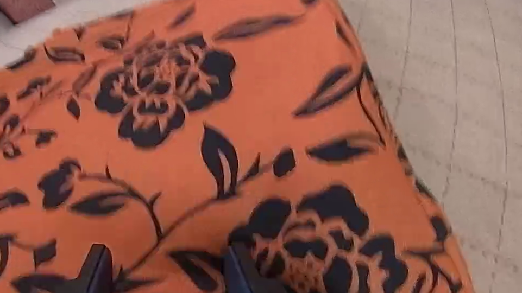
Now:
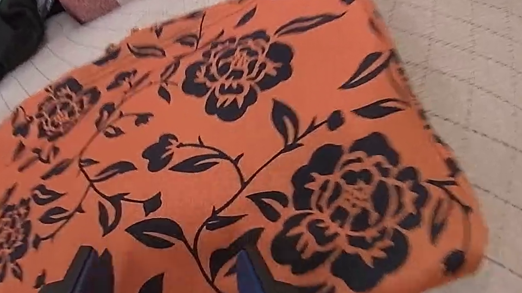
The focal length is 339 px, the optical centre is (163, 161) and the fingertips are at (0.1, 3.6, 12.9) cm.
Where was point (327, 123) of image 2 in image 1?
[274, 166]
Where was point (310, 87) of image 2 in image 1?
[254, 111]
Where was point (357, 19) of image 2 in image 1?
[319, 23]
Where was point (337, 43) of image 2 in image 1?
[292, 53]
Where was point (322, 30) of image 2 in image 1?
[273, 35]
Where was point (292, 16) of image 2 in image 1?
[237, 17]
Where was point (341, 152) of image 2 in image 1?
[288, 211]
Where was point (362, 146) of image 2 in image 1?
[316, 204]
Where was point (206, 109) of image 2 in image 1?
[119, 131]
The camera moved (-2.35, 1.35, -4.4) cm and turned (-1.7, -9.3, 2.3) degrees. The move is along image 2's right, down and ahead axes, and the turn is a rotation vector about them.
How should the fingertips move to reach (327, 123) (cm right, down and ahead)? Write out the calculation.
Match in image 1: (274, 166)
Lens distortion: too large to triangulate
Depth: about 16.0 cm
Right of the camera: about 8.5 cm
Down from the camera: about -2.0 cm
From the fingertips = (right, down, depth) - fingertips = (8.5, -2.0, 16.0) - (0.1, 3.6, 12.9) = (8.4, -5.6, 3.1) cm
Would the fingertips close on that exact spot? no
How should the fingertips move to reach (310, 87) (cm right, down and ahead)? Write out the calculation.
Match in image 1: (254, 111)
Lens distortion: too large to triangulate
Depth: about 17.6 cm
Right of the camera: about 8.3 cm
Down from the camera: about -4.2 cm
From the fingertips = (right, down, depth) - fingertips = (8.3, -4.2, 17.6) - (0.1, 3.6, 12.9) = (8.2, -7.8, 4.7) cm
Would the fingertips close on that exact spot? no
